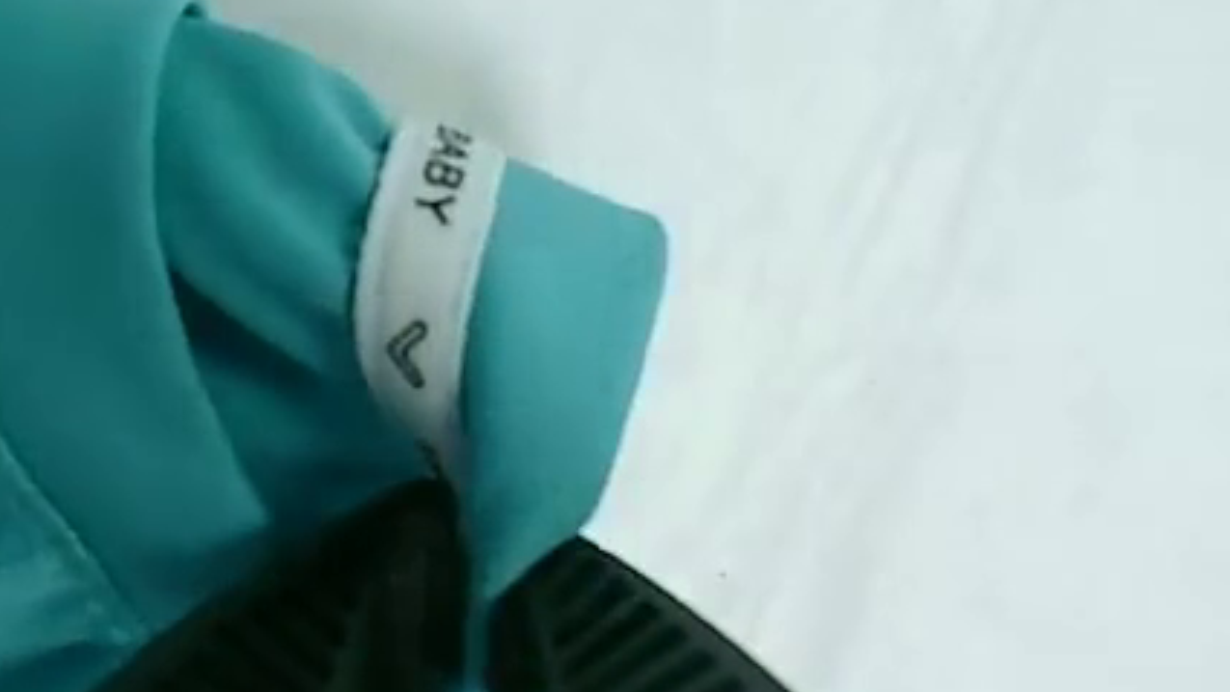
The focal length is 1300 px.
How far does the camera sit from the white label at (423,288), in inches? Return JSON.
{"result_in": 4.9}

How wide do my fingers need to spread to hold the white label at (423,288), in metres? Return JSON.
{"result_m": 0.011}

